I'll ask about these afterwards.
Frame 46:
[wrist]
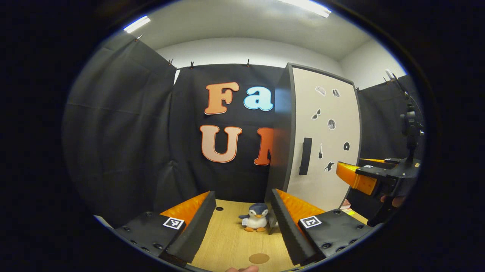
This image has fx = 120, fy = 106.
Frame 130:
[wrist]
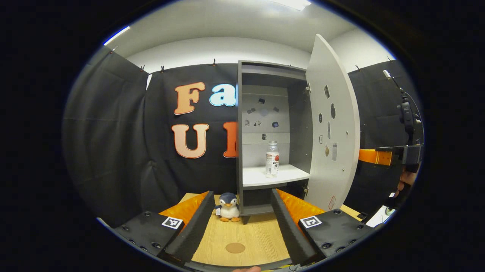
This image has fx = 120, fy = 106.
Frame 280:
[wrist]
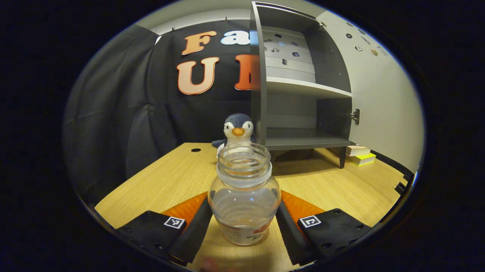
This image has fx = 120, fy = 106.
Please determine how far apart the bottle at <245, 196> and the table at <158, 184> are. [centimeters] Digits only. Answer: 36.3
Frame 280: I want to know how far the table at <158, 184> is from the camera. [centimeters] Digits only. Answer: 29.6
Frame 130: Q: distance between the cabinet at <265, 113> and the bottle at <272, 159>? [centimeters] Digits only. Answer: 38.8
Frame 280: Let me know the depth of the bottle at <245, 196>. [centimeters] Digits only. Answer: 8.7
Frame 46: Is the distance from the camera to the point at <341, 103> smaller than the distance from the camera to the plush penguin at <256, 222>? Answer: yes
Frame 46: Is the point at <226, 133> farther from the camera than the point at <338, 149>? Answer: yes
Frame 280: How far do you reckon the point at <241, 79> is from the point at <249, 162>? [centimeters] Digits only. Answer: 71.5
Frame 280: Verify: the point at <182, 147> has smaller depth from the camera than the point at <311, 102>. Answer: no
